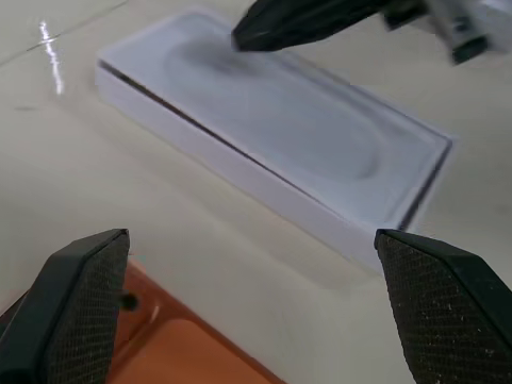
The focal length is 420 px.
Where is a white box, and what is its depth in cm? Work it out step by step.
Pixel: (333, 159)
Endpoints: (115, 46), (423, 210)
Span in the image = √((423 − 115)² + (210 − 46)²) = 349 px
True span ≈ 17.0 cm
Depth = focal length × true span / span in the image = 420 × 17.0 / 349 = 20.5 cm
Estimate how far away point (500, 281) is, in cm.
6.9
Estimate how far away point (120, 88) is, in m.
0.211
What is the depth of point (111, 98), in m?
0.217
